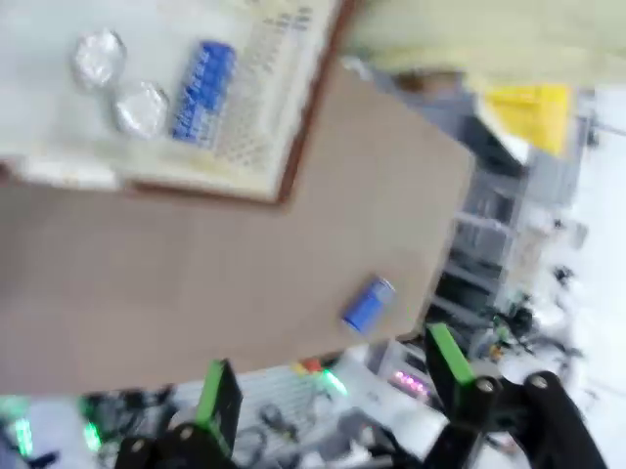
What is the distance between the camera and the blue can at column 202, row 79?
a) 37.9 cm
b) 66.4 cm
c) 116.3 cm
a)
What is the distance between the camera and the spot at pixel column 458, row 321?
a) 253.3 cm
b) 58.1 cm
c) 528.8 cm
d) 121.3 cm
a)
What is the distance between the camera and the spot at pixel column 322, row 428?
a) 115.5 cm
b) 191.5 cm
a)
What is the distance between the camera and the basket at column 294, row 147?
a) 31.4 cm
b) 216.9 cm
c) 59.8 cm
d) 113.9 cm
a)
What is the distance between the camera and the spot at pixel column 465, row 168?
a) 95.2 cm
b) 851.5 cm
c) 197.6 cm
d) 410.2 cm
a)
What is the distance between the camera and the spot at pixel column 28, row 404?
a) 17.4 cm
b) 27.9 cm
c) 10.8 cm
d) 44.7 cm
d)
